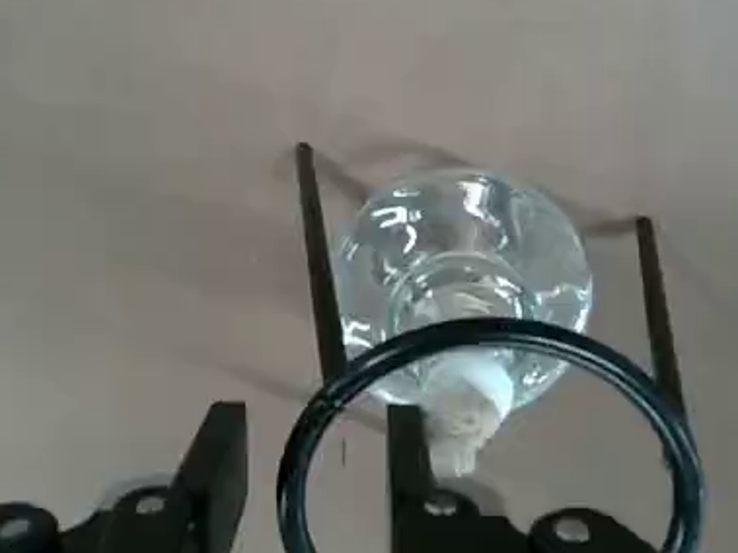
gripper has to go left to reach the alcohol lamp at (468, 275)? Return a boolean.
false

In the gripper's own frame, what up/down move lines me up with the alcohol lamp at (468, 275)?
2.4 cm up

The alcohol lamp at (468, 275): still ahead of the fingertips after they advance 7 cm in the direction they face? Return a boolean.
false

